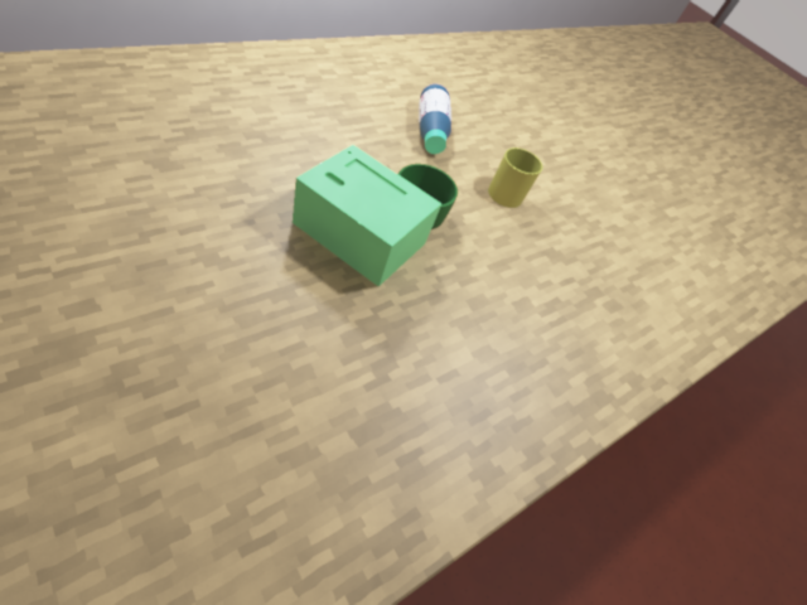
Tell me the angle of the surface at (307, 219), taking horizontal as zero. 90°.
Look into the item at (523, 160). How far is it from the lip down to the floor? 53 millimeters.
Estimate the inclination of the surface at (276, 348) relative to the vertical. 90°.
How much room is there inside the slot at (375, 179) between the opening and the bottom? 3 millimeters.
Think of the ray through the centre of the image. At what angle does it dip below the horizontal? 51°.
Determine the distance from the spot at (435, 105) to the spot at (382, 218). 282 millimeters.
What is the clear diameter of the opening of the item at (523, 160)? 50 millimeters.
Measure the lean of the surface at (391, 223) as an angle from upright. 90°.
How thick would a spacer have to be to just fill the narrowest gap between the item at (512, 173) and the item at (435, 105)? 77 millimeters.
